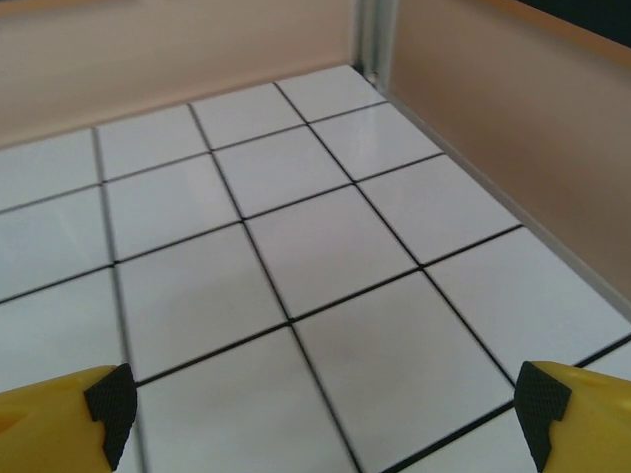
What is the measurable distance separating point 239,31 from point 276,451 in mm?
422

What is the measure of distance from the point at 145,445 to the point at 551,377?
20.5 centimetres

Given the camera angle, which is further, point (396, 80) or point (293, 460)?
point (396, 80)

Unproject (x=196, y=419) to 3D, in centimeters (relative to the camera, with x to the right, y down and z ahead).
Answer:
(-6.5, 10.1, 21.5)

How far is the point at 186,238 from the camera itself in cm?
30.3

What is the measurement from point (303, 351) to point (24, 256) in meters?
0.227

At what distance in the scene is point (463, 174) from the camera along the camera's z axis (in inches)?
13.53

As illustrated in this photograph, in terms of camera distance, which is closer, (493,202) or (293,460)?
(293,460)

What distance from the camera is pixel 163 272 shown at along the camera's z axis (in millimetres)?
282

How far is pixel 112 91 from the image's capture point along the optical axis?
1.395 feet

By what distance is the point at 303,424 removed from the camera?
212 millimetres

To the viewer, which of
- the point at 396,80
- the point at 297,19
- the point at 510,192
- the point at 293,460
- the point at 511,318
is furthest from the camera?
the point at 396,80

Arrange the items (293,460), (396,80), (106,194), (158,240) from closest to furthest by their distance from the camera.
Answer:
(293,460) < (158,240) < (106,194) < (396,80)

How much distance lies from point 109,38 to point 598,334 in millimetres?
486

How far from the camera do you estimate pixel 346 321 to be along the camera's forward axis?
0.252 metres

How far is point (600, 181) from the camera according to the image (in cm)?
28.9

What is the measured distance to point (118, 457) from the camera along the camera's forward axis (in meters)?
0.087

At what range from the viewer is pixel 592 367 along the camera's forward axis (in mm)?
227

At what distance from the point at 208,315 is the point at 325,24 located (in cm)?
38.9

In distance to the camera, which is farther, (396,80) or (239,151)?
(396,80)

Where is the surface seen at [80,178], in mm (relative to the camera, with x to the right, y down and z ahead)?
(-212, -52, 354)

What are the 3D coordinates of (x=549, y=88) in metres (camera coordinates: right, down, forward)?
(0.185, -0.117, 0.310)

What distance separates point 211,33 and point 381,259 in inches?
12.74
